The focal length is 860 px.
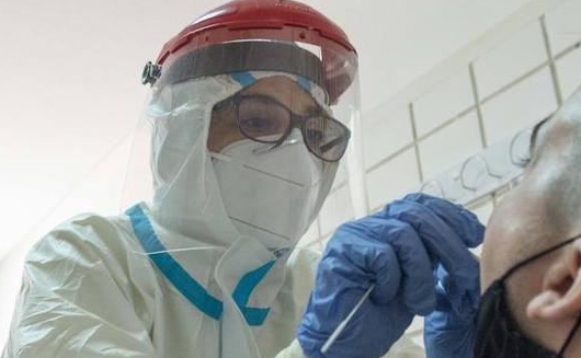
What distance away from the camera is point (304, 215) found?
1279mm

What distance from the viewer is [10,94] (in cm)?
306

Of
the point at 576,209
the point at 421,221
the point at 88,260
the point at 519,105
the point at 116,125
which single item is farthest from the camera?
the point at 116,125

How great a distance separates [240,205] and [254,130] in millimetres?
112

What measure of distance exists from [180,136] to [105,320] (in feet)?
1.07

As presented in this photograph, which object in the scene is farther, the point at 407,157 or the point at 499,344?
the point at 407,157

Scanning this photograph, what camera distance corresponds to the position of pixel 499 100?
1.71 meters

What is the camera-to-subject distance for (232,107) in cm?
127

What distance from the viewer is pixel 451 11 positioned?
1.90m

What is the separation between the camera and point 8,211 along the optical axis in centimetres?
409

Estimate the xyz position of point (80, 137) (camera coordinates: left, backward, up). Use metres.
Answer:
(0.84, -3.40, 0.17)

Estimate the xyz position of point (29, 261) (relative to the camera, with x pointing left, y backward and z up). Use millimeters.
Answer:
(359, -1148, -112)

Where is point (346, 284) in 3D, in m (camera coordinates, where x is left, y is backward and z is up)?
(-0.06, -0.88, -0.11)

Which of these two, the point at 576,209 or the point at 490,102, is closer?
the point at 576,209

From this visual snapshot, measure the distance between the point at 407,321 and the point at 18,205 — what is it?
3.39 meters

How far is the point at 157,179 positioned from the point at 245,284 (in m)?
0.23

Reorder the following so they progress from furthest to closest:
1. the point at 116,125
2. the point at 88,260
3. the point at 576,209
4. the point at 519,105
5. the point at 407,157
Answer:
1. the point at 116,125
2. the point at 407,157
3. the point at 519,105
4. the point at 88,260
5. the point at 576,209

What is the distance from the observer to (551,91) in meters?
1.59

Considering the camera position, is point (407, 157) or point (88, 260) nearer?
point (88, 260)

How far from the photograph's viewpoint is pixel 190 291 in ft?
3.92

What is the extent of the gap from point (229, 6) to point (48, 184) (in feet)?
8.82

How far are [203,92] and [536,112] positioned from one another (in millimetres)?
667

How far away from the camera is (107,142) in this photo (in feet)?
11.3
